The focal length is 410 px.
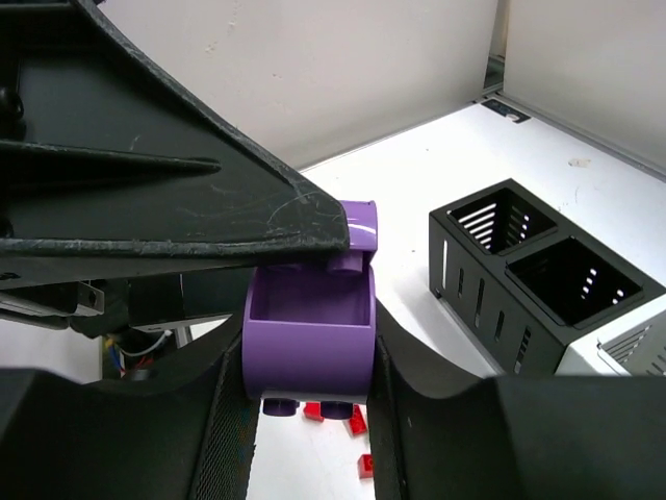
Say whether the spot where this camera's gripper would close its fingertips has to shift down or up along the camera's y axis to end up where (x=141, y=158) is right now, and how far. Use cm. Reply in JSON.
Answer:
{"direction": "up", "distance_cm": 3.8}

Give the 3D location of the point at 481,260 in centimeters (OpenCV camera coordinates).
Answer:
(13.7, 0.4, 37.7)

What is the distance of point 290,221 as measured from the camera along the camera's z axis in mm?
95

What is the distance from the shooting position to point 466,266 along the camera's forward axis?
40.4 centimetres

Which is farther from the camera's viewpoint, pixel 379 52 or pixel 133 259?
pixel 379 52

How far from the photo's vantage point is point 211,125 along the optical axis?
0.098 m

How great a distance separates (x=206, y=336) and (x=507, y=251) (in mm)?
337

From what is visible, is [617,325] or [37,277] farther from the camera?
[617,325]

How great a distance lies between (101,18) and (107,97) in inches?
0.70

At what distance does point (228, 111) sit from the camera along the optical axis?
0.723 metres

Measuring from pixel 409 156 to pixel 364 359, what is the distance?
689mm

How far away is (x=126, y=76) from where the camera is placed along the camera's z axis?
9.9 centimetres

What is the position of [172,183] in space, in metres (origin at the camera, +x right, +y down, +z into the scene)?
(-0.037, -0.017, 0.093)

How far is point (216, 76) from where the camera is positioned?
677 mm

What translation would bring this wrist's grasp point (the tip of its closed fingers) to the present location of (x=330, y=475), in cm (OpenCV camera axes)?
(0.3, 19.5, 24.2)

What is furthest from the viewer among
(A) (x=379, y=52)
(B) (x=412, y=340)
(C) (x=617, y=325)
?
(A) (x=379, y=52)

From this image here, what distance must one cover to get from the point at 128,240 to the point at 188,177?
0.019 m

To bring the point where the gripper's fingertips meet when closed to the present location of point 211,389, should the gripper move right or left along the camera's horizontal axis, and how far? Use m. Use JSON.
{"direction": "left", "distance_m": 0.019}

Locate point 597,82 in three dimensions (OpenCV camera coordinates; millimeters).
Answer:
(433, -284, 659)

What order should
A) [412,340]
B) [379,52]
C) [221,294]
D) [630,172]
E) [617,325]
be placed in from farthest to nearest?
[379,52] > [630,172] > [617,325] > [221,294] > [412,340]

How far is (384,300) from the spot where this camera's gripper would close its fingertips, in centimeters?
38.8

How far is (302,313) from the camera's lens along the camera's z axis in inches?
4.43

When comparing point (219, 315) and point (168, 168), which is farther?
point (219, 315)

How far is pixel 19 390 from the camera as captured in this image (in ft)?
0.129

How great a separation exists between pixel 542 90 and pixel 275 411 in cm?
84.9

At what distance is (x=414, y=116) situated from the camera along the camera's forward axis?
0.886 meters

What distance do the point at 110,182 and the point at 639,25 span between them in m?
0.750
